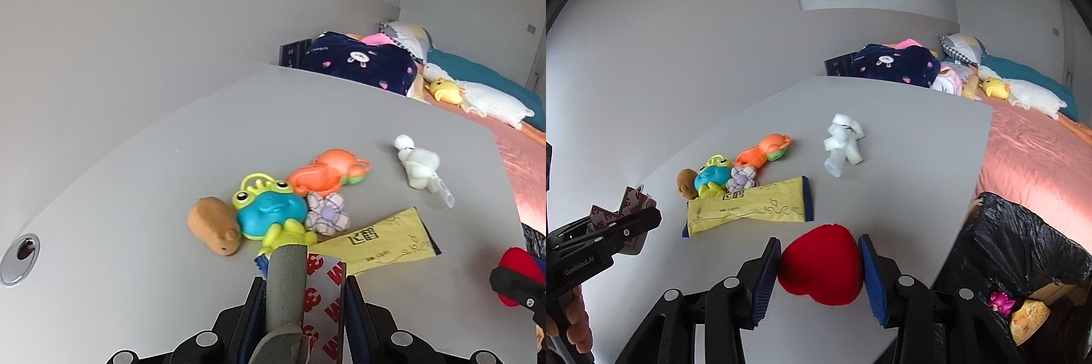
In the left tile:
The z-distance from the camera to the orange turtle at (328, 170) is 0.246 m.
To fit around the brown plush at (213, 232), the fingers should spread 0.044 m.
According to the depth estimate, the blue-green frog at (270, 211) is 0.198 m from the camera.
